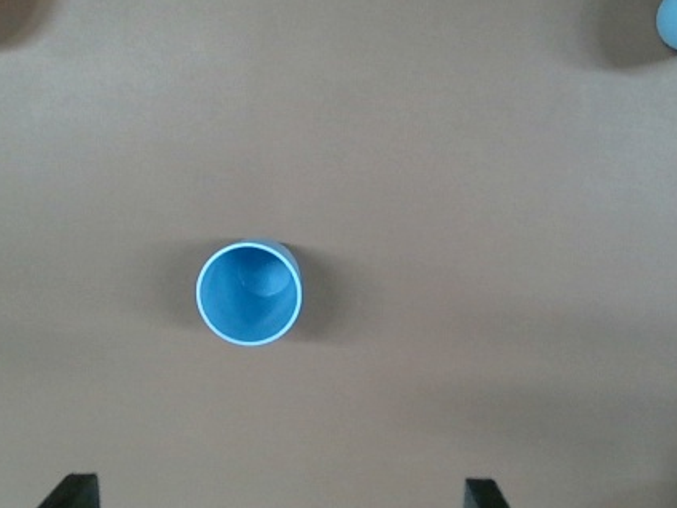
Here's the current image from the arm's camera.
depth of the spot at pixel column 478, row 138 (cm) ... 54.5
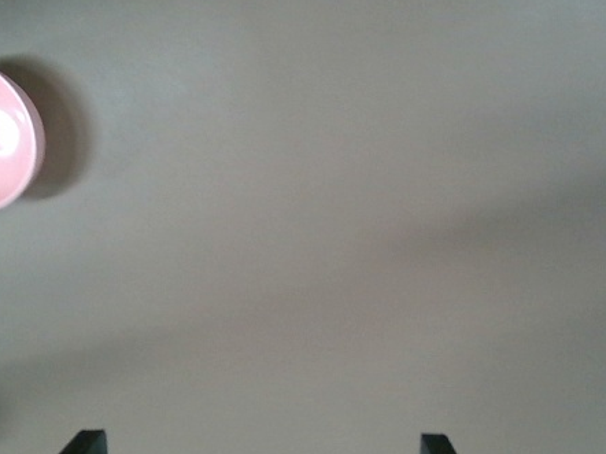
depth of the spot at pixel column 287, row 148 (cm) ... 51.1
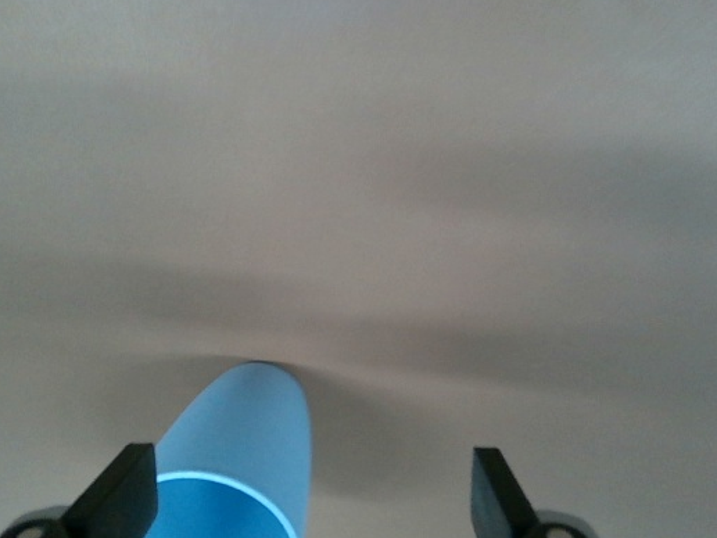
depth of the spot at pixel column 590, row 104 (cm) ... 24.4
